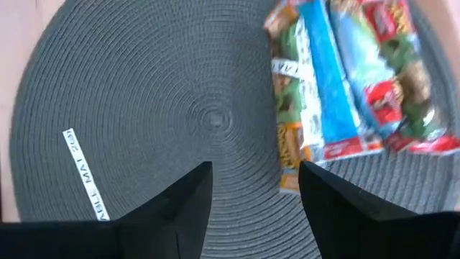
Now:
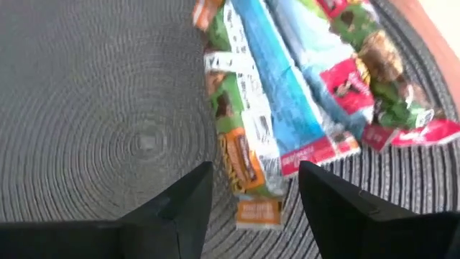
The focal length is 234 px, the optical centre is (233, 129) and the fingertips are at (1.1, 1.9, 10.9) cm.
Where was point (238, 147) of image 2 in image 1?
[295, 135]
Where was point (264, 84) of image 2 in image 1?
[319, 90]
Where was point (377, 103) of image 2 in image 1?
[403, 117]
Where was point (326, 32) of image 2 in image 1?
[375, 55]
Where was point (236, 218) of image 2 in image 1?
[280, 185]
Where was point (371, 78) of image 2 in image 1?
[403, 98]
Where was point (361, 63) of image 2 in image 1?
[398, 85]
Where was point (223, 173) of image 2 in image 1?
[275, 151]
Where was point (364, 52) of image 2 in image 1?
[401, 76]
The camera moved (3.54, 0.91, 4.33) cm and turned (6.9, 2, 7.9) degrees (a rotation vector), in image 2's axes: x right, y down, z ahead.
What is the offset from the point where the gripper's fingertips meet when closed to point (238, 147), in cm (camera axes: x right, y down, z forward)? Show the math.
Match in image 1: (295, 135)
Lens distortion: small
Corrected for the turn = (295, 135) rotated by (-6.9, -2, -7.9) degrees = (289, 155)
Shift in x = 289 - 238 = 51 px
Pixels from centre = 289 - 233 = 56 px
Depth = (focal length × move right - pixels from centre × move ahead) / shift = (234 × 3.54 - 56 × 4.33) / 51 = (828.36 - 242.48) / 51 = 585.88 / 51 = 11.5 cm
Right of the camera = (x - centre x) × depth / focal length = (238 - 233) × 11.5 / 234 = 0.2 cm
Down from the camera = (y - centre y) × depth / focal length = (147 - 129) × 11.5 / 234 = 0.9 cm
From the fingertips = (right, down, depth) - fingertips = (0.2, 0.9, 11.5) - (1.1, 1.9, 10.9) = (-0.9, -1.0, 0.6) cm
Between the fingers? maybe
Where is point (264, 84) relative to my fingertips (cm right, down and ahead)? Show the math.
Match in image 1: (319, 90)
Lens distortion: small
Corrected for the turn = (319, 90) rotated by (-6.9, -2, -7.9) degrees = (305, 108)
Shift in x = 305 - 264 = 41 px
Pixels from centre = 305 - 233 = 72 px
Depth = (focal length × move right - pixels from centre × move ahead) / shift = (234 × 3.54 - 72 × 4.33) / 41 = (828.36 - 311.76) / 41 = 516.6 / 41 = 12.6 cm
Right of the camera = (x - centre x) × depth / focal length = (264 - 233) × 12.6 / 234 = 1.7 cm
Down from the camera = (y - centre y) × depth / focal length = (84 - 129) × 12.6 / 234 = -2.4 cm
From the fingertips = (right, down, depth) - fingertips = (1.7, -2.4, 12.6) - (1.1, 1.9, 10.9) = (0.6, -4.3, 1.7) cm
Between the fingers? no
